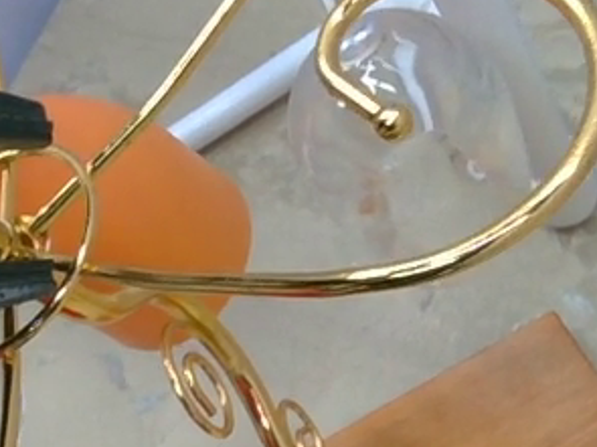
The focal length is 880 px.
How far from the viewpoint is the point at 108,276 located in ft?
0.595

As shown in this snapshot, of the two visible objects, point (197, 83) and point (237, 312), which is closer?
point (237, 312)

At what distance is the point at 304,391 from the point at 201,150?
21.1 centimetres

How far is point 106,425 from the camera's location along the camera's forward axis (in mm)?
563

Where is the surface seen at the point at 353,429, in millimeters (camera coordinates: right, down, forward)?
(27, 106, 452)

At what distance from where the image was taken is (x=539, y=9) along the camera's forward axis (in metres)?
0.567

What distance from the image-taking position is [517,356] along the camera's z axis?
1.469 ft

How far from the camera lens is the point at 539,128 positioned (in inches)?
16.60

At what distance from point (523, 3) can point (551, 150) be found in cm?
17.1

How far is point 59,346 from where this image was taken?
2.025ft

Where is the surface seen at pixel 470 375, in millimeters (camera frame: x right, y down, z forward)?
(85, 77, 453)

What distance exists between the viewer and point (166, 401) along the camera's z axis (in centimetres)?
55.1

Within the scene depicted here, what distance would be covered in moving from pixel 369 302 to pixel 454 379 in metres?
0.082

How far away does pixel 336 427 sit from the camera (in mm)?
491

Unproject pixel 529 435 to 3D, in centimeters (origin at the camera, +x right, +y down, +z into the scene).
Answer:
(10.7, 10.1, 42.4)

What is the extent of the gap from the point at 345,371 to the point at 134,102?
312mm

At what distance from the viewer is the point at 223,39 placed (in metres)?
0.686

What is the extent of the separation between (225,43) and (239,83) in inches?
3.23

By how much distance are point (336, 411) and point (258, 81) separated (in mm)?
236
